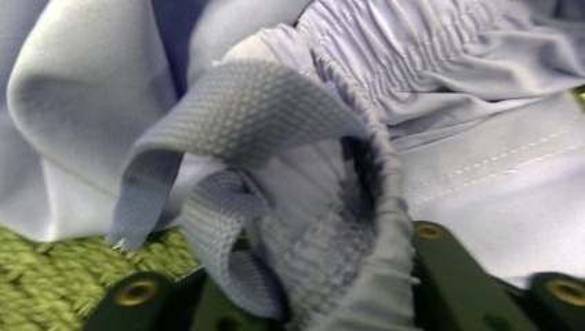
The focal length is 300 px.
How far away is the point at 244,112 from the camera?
57 millimetres

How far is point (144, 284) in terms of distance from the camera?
0.067 metres

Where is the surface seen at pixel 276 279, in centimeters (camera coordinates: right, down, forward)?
(-0.3, 2.3, 6.1)

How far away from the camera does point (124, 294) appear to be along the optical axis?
2.54 inches

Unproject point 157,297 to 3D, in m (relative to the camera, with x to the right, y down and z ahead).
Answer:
(-0.029, 0.028, 0.063)

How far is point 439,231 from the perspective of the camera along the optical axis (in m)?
0.077

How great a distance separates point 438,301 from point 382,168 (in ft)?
0.097

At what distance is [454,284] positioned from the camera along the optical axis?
0.200 feet

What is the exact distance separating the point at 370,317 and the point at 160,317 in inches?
1.63

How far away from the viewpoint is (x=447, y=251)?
7.0 centimetres

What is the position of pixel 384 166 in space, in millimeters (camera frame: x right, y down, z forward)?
(21, 0, 69)

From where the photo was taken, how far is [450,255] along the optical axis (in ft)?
0.227

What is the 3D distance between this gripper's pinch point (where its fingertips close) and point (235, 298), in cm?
6.2

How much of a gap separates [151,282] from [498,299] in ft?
0.238

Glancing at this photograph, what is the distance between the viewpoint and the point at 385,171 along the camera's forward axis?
6.9 cm

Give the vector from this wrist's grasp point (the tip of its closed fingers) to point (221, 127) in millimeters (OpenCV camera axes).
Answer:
(-23, -15, -55)

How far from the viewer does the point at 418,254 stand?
6.9cm
